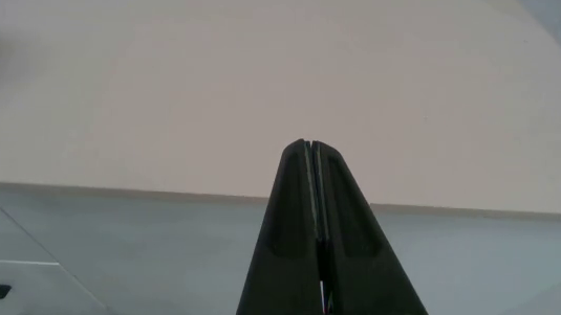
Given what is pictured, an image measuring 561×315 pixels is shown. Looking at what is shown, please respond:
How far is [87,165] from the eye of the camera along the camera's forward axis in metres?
0.368

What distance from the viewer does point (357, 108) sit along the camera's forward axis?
468mm

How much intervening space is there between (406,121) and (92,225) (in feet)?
1.387

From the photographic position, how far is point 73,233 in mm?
445

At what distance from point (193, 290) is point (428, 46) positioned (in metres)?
0.597

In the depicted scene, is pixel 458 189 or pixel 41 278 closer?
pixel 458 189

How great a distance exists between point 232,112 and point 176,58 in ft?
0.483

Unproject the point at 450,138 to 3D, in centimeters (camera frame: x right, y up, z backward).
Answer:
(21.8, 2.4, -43.3)

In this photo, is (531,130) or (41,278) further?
(41,278)

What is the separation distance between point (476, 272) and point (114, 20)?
2.234 ft

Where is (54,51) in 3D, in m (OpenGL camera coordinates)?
(-0.328, 0.154, -0.498)

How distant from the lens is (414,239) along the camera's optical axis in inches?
15.82

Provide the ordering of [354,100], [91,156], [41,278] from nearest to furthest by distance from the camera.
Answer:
[91,156] < [354,100] < [41,278]

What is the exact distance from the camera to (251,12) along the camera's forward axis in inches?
24.91

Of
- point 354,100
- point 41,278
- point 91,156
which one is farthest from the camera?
point 41,278

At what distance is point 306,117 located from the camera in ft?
1.473

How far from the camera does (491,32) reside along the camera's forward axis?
1.970ft

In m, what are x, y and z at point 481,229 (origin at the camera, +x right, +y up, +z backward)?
(0.230, -0.083, -0.384)

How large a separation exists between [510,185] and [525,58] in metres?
0.294

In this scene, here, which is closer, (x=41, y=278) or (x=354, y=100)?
(x=354, y=100)

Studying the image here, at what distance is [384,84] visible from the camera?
0.510m

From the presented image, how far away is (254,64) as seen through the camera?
51.9 centimetres

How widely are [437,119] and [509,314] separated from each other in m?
0.409
